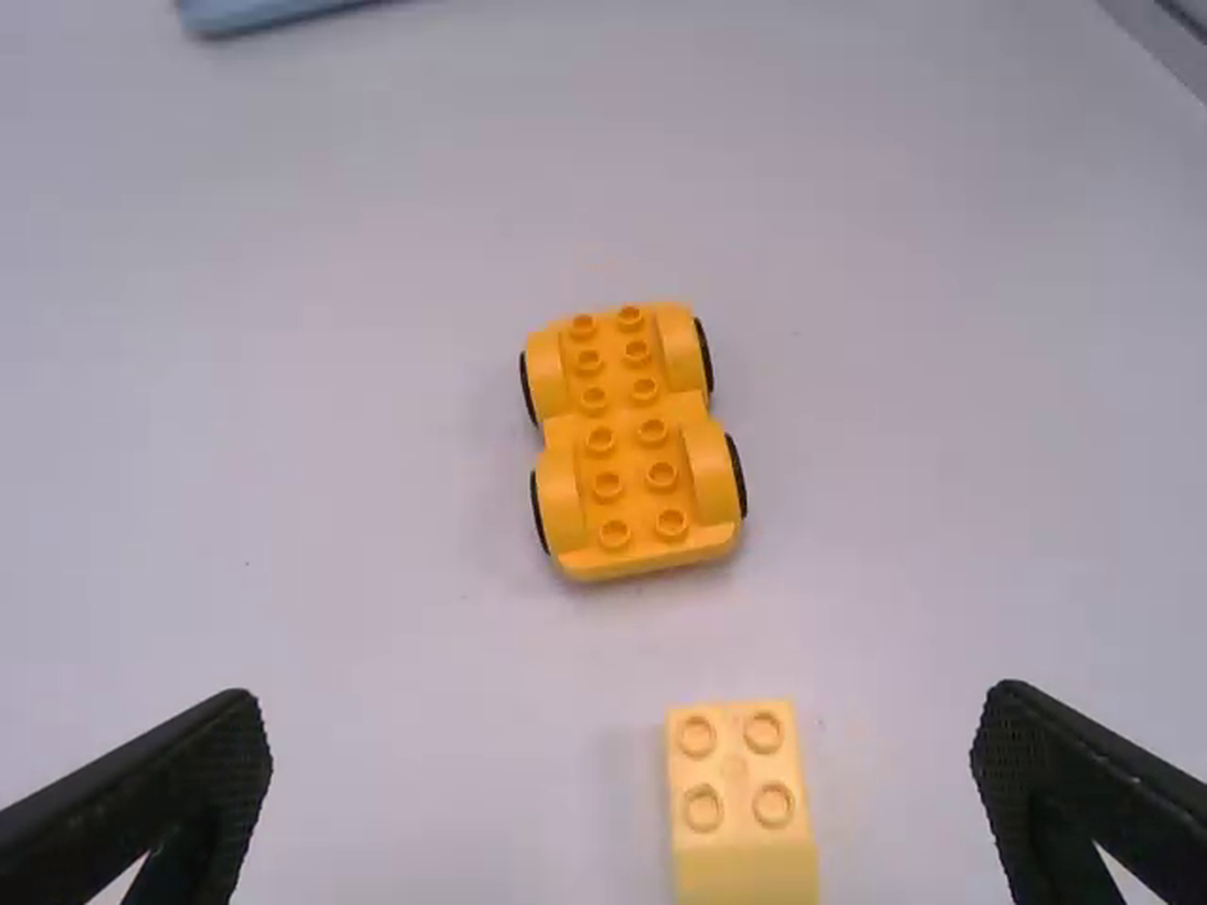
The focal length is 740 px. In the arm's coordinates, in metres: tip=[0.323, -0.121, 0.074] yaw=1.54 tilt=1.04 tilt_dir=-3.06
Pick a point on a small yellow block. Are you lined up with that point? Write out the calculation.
Small yellow block: at (744, 809)
Going straight down, the gripper lands at: (699, 818)
Error right in the picture ≈ 0.011 m
Error up in the picture ≈ 0.001 m
Picture right, in the arm's axes = (cos(yaw), sin(yaw)) = (cos(1.54), sin(1.54)) = (0.031, 1.000)
Picture up, in the arm's axes = (-sin(yaw), cos(yaw)) = (-1.000, 0.031)
Move = error right * picture right + error up * picture up = 0.011 * (0.031, 1.000) + 0.001 * (-1.000, 0.031) = (-0.001, 0.011) m
Target = tip + move = (0.323, -0.121) + (-0.001, 0.011) = (0.322, -0.110) m
Distance to move = sqrt((-0.001)^2 + 0.011^2) = 0.011 m
Lined up (within 0.02 m)? 0.011 < 0.02, so yes
